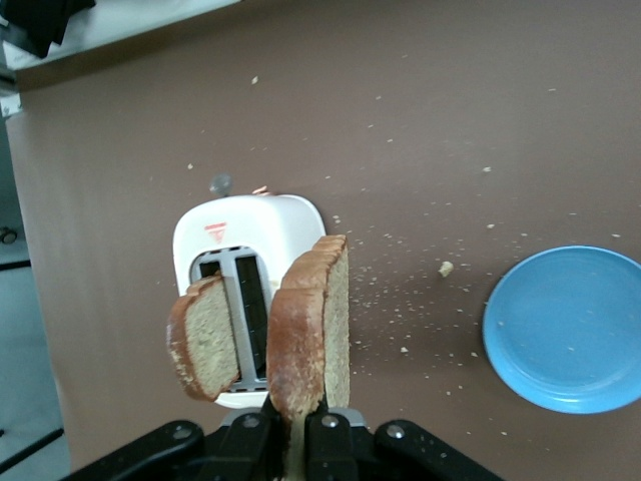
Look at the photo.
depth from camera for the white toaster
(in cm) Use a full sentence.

The z-distance from the camera to the white toaster is 41.7 centimeters.

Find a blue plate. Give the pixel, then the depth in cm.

column 569, row 328, 45.9 centimeters

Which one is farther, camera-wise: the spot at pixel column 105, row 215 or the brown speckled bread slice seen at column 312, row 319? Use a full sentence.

Of the spot at pixel column 105, row 215 and the brown speckled bread slice seen at column 312, row 319, the one sitting further away is the spot at pixel column 105, row 215.

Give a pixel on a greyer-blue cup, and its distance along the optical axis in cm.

I can't tell, because I don't see any greyer-blue cup.

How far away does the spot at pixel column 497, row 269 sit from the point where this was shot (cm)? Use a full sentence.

The spot at pixel column 497, row 269 has a depth from the camera of 47.9 centimeters.

